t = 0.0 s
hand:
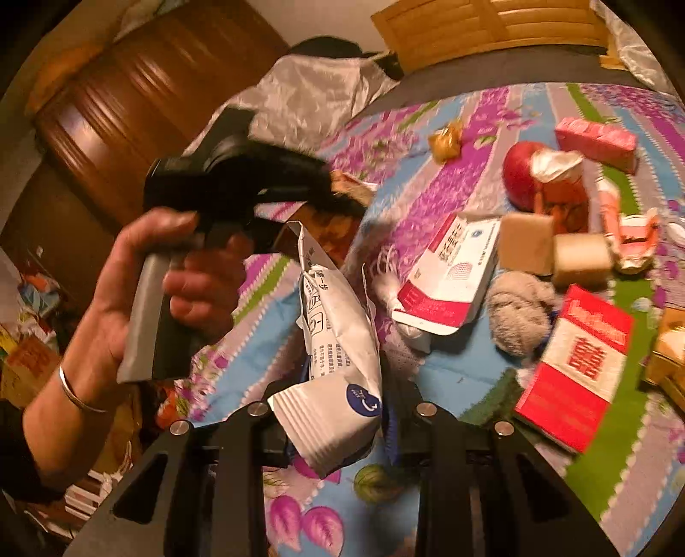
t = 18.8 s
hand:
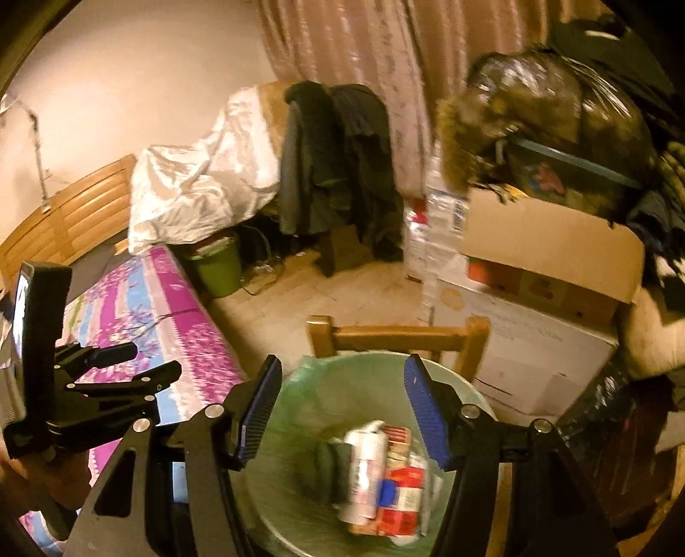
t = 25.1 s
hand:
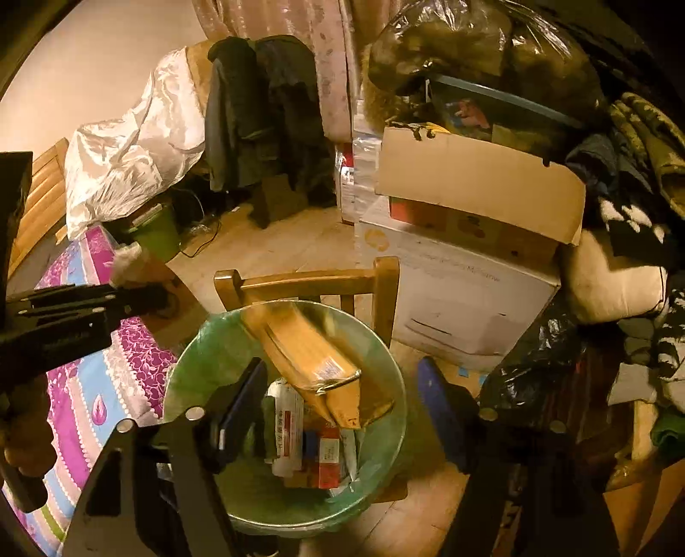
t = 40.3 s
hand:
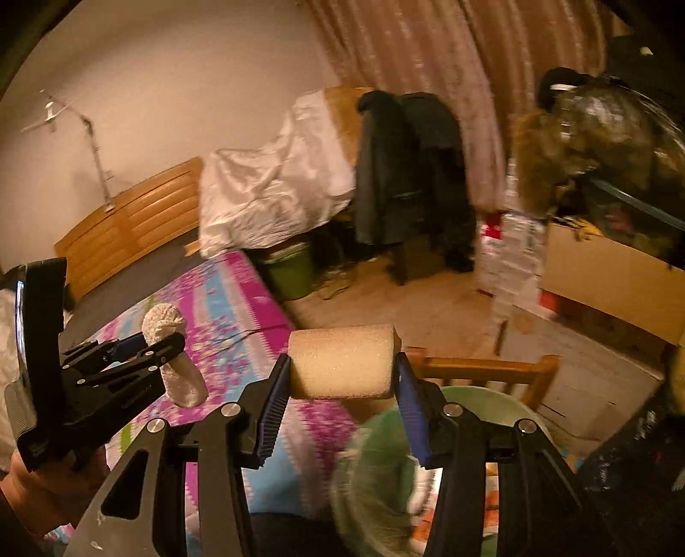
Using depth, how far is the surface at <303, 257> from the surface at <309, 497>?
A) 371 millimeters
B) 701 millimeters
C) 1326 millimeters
C)
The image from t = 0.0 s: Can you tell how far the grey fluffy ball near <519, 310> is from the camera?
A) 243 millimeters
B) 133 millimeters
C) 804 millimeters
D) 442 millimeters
B)
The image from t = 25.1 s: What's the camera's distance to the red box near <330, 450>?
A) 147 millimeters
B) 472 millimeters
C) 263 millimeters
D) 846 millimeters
C)
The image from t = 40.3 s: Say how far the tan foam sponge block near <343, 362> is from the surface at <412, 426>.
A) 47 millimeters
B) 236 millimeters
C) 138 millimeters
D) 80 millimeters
A)
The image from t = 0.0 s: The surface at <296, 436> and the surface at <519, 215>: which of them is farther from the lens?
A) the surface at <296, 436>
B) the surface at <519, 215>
B)
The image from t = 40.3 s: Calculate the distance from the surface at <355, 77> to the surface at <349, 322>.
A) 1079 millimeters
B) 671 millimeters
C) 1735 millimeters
C)
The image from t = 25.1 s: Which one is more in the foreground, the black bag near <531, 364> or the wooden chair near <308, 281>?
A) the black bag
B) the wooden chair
B)
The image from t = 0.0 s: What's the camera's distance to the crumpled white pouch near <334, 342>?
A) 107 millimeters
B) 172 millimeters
A)
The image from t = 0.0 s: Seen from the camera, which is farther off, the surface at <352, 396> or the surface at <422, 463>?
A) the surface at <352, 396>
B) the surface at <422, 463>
A)
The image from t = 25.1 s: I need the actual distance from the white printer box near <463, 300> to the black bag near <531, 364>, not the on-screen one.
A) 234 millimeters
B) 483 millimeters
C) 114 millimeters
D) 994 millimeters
A)
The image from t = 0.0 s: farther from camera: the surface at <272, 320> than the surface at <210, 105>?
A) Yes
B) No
B)
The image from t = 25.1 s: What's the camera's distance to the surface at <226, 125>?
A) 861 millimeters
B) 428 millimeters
A)
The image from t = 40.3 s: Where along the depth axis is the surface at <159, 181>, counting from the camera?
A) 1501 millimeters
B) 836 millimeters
A)
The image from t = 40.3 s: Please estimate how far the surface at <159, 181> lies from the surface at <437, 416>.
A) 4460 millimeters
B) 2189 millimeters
B)
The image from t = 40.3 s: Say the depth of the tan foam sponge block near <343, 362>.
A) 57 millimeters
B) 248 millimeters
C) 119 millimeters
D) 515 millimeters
C)
